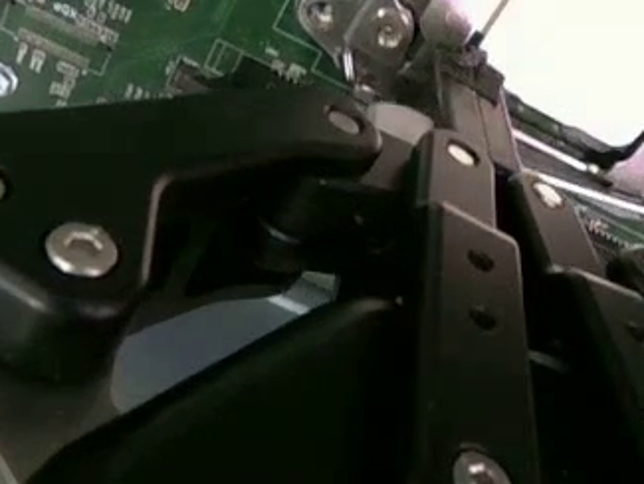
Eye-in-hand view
The distance of the surface at x=151, y=22 from the surface at x=125, y=40 is about 0.7 cm.
In this photo, of the surface at x=268, y=479 and the surface at x=409, y=118, the more distant one is the surface at x=409, y=118.
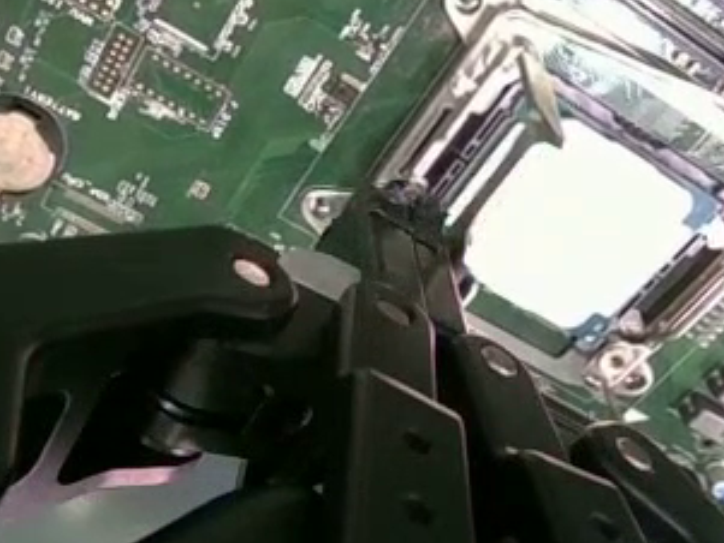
The distance of the surface at x=138, y=128 from the surface at x=102, y=102 is about 0.9 cm.
